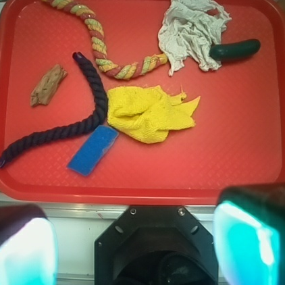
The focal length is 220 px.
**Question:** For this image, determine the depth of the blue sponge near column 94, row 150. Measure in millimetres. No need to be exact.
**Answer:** 287 millimeters

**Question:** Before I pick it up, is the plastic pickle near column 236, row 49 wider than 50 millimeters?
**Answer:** nope

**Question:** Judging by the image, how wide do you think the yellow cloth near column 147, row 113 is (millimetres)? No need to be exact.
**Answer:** 75 millimeters

